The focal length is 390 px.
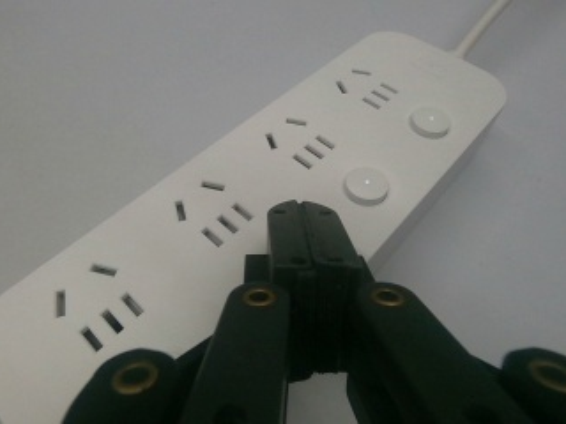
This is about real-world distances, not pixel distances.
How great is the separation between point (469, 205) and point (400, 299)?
4.58 inches

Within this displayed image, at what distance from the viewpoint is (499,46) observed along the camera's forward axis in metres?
0.242

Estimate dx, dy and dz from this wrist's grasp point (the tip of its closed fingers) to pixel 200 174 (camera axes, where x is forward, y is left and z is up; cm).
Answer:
(1.7, 2.9, 1.9)

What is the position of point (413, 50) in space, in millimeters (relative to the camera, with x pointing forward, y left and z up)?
(176, -58, 72)

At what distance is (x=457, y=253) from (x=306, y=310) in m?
0.102

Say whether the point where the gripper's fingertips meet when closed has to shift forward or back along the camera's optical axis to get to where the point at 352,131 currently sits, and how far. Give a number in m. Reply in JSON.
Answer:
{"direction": "forward", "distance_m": 0.032}

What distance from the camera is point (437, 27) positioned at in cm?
25.3

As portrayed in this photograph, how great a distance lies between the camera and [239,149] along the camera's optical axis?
0.137m

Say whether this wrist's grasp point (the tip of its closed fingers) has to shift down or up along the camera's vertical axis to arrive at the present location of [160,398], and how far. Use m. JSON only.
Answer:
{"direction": "down", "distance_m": 0.019}

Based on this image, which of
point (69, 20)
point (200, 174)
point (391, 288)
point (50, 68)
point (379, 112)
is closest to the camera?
point (391, 288)

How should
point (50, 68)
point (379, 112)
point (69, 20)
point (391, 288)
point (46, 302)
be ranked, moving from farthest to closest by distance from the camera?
point (69, 20) > point (50, 68) > point (379, 112) > point (46, 302) > point (391, 288)

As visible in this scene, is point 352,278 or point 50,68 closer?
point 352,278

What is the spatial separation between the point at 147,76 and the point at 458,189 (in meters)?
0.167

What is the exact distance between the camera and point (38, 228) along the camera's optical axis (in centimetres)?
14.7

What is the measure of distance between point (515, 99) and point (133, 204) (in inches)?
8.03

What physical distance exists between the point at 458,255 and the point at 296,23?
17.3cm

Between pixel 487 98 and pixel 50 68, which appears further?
pixel 50 68

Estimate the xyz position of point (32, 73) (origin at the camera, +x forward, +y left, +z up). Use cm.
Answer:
(19.9, 13.6, 7.6)

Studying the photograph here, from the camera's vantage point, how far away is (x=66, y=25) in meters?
0.226

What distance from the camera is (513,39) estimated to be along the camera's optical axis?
248mm

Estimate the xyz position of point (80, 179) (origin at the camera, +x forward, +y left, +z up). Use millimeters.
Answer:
(163, 89, 14)

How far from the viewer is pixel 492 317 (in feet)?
0.469

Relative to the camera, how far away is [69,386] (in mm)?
91

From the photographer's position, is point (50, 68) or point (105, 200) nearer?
point (105, 200)

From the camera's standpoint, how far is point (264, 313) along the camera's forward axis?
67 mm

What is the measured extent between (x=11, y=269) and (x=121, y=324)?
7.0 cm

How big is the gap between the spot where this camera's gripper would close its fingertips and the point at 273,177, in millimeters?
26
